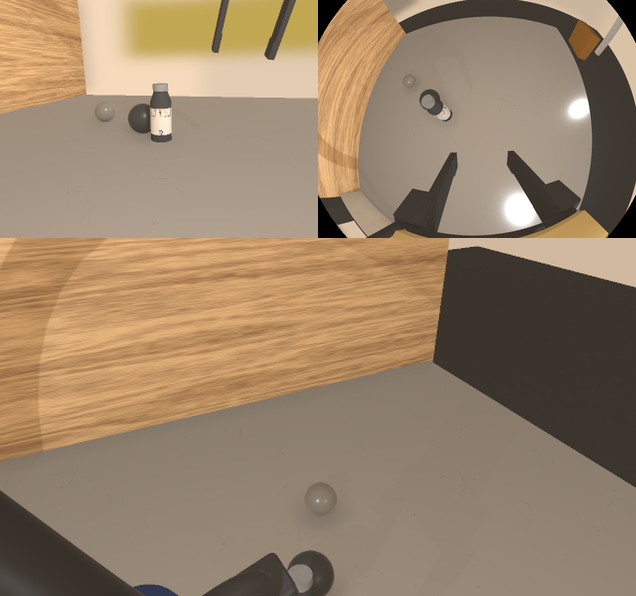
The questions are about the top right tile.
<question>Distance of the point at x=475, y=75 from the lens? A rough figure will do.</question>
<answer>Approx. 35 cm.</answer>
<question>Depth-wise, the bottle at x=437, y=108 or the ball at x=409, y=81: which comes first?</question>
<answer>The bottle.</answer>
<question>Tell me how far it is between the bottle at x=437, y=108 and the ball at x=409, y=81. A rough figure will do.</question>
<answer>Approx. 22 cm.</answer>
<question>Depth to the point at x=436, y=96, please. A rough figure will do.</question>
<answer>Approx. 29 cm.</answer>
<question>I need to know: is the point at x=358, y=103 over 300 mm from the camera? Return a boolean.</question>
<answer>True</answer>
